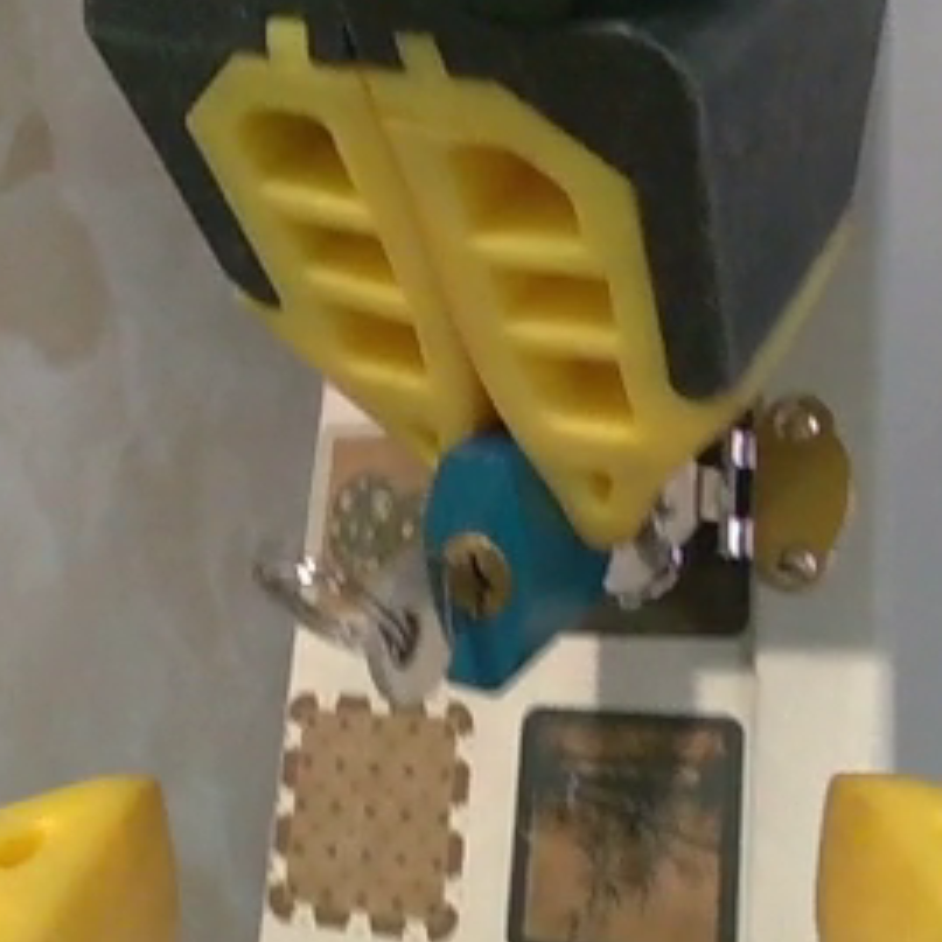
Tapping the hasp seen at (803, 495) on its right side as the camera sees it: will that move the hasp seen at (803, 495) away from the padlock seen at (499, 586)?
Answer:
no
Looking from the camera, should the label 'the hasp seen at (803, 495) is on the left of the padlock seen at (499, 586)' be rejected?
Answer:
yes
